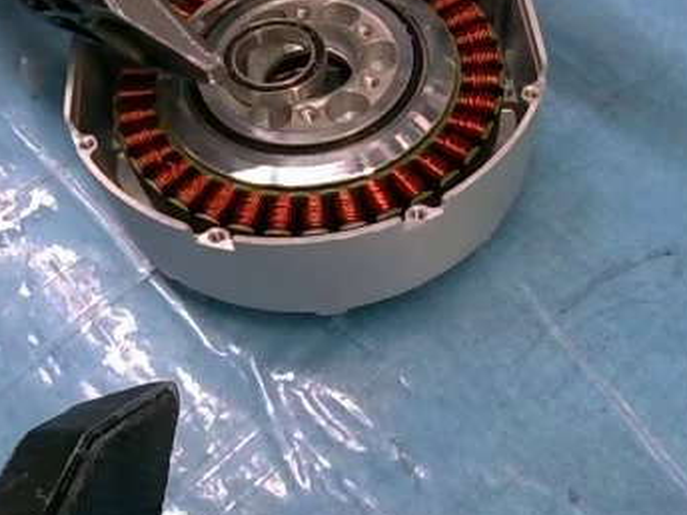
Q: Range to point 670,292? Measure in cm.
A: roughly 16.5 cm
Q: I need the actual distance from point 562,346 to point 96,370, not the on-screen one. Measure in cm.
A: roughly 9.6 cm
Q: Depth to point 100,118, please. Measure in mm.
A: roughly 163 mm
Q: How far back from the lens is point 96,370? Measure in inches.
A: roughly 6.4 in
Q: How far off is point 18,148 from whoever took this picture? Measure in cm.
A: roughly 19.4 cm
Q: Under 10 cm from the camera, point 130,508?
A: yes
